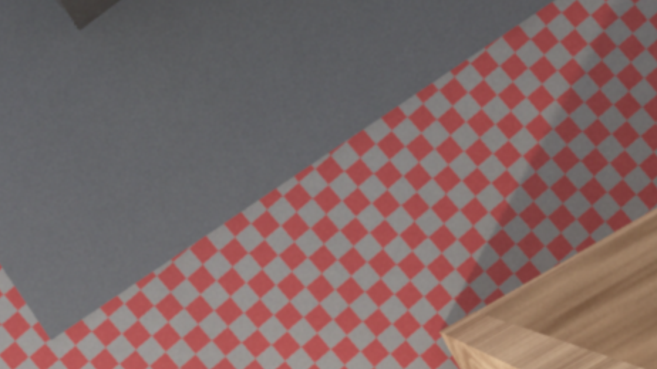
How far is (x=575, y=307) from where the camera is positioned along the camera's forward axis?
0.524 m

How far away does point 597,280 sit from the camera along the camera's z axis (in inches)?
20.67

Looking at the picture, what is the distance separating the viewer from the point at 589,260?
1.722 ft

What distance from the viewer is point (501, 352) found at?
43.8 centimetres

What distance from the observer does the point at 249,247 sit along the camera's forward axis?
1.735ft

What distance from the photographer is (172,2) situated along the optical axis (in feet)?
1.728

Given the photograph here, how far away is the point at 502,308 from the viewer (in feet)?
1.710

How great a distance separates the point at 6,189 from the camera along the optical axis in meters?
0.519
